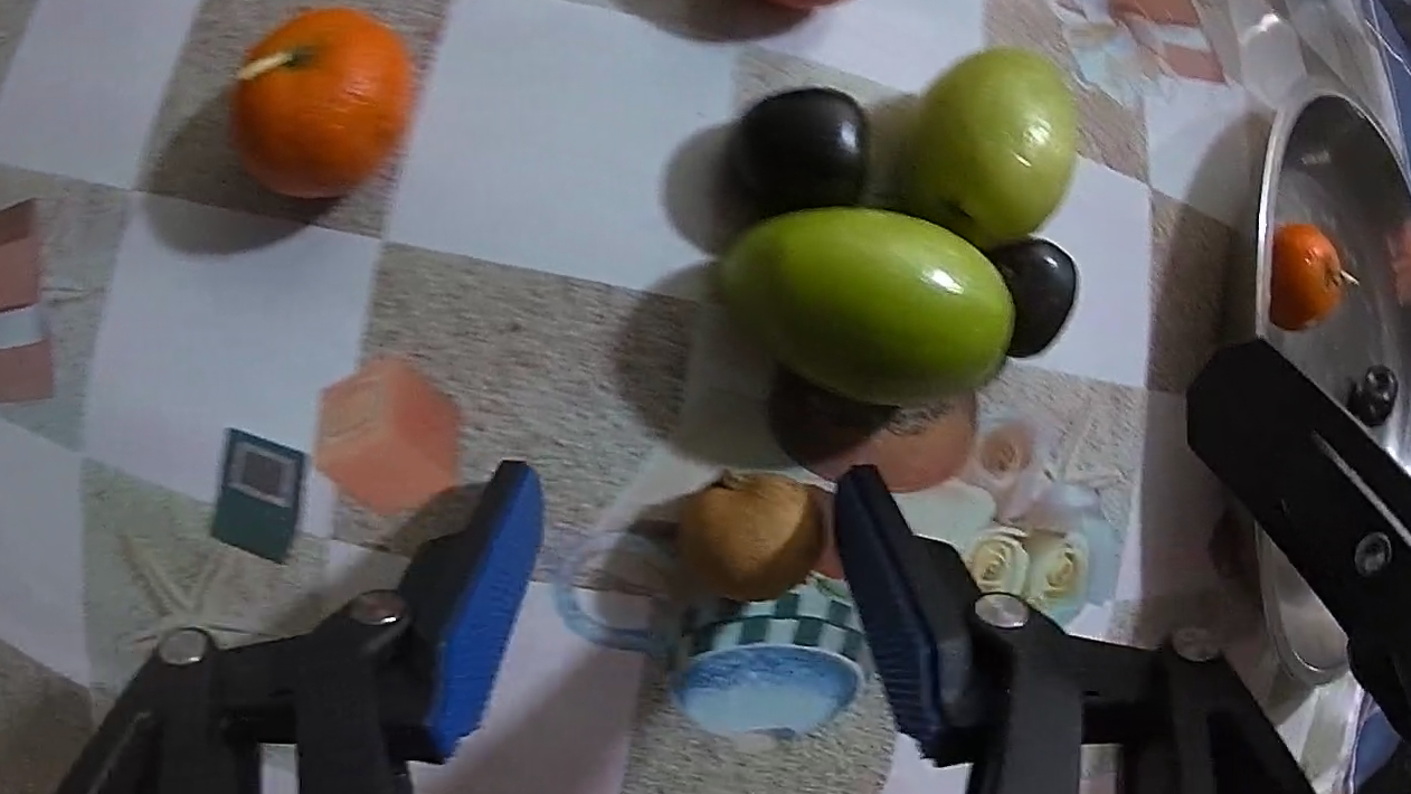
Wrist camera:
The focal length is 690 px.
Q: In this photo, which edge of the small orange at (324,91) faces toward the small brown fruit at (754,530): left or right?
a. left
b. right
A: b.
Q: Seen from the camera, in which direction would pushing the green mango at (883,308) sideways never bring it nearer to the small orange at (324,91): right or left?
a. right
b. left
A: a.
